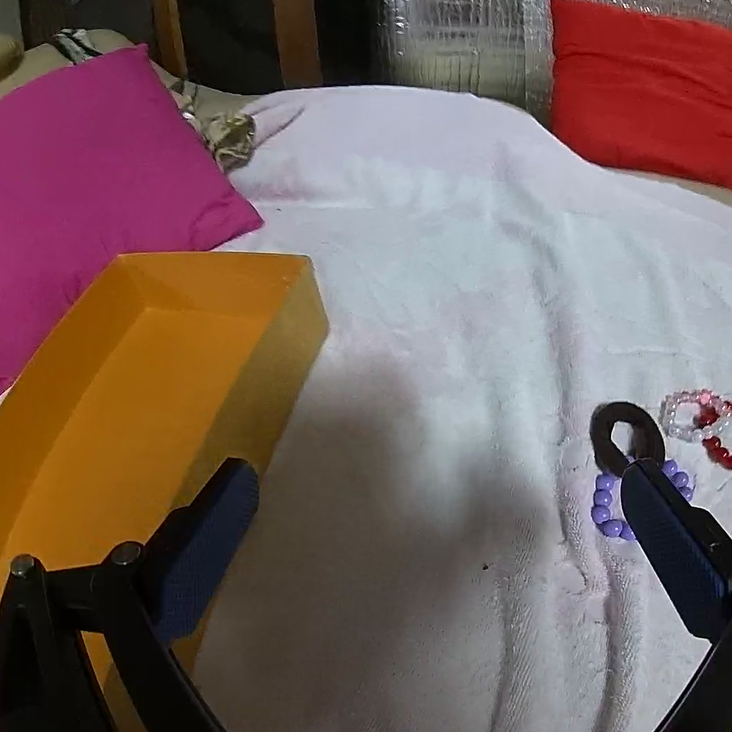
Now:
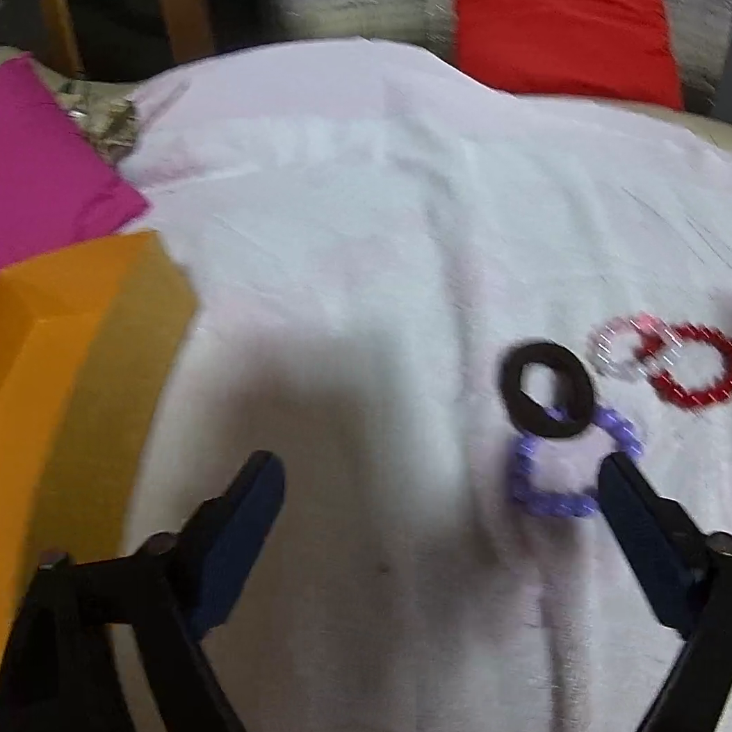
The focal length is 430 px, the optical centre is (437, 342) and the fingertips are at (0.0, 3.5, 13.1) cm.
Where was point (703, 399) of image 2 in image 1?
out of view
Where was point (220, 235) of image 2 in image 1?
[343, 265]
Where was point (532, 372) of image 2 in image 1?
[616, 426]
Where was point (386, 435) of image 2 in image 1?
[496, 462]
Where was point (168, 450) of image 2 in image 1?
[295, 451]
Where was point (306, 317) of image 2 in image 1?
[430, 355]
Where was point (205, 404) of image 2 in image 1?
[334, 416]
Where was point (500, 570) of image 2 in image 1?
[577, 576]
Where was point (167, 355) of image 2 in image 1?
[303, 368]
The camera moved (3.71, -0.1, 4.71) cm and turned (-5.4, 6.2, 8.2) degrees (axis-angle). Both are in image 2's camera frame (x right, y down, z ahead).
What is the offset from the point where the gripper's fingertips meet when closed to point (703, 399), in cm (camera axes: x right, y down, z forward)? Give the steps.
Same point in image 1: out of view, so can't triangulate
Depth ~ 17.6 cm
Right of the camera ~ 12.7 cm
Down from the camera ~ 2.7 cm
Offset = (right, down, depth) - fingertips = (12.7, 2.7, 17.6) - (0.0, 3.5, 13.1) = (12.7, -0.8, 4.5) cm
If I closed now, would that point be between the fingertips? no
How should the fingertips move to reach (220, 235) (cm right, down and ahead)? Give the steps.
Same point in image 1: (343, 265)
Lens distortion: too large to triangulate
Depth ~ 29.2 cm
Right of the camera ~ -16.7 cm
Down from the camera ~ -8.2 cm
Offset = (right, down, depth) - fingertips = (-16.7, -8.2, 29.2) - (0.0, 3.5, 13.1) = (-16.7, -11.7, 16.1) cm
If I closed now, would that point be between the fingertips? no
